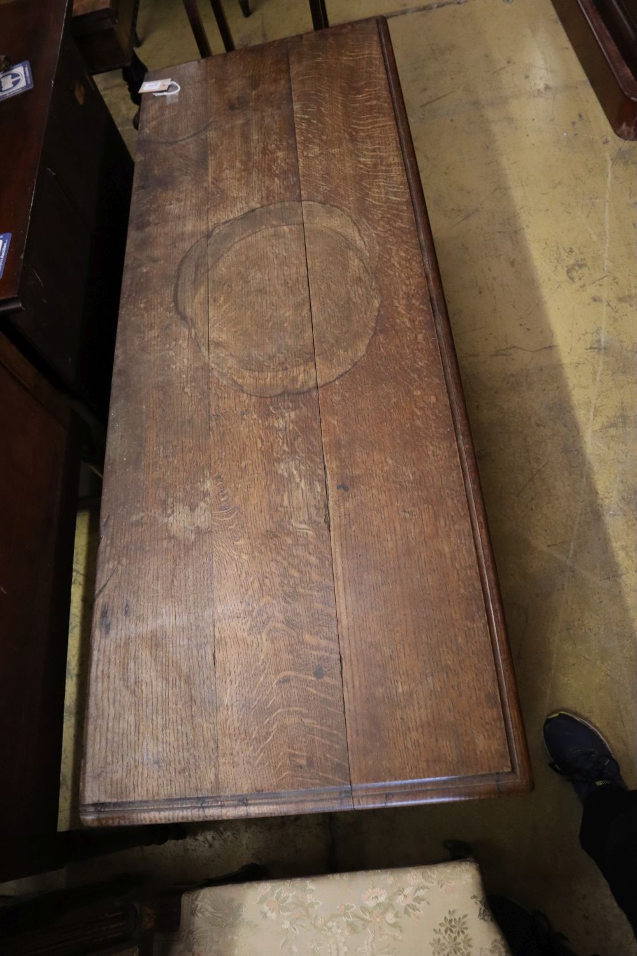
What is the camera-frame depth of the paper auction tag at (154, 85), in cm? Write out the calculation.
Edge pixels: (140, 88), (169, 85)
Actual size parallel to the image plane ~ 8.0 cm
Size in the image = sqrt((169 - 140)**2 + (88 - 85)**2) = 29 px
Focal length ~ 620 px
Distance = focal length * actual size / size in the image = 620 * 8.0 / 29 = 171.0 cm
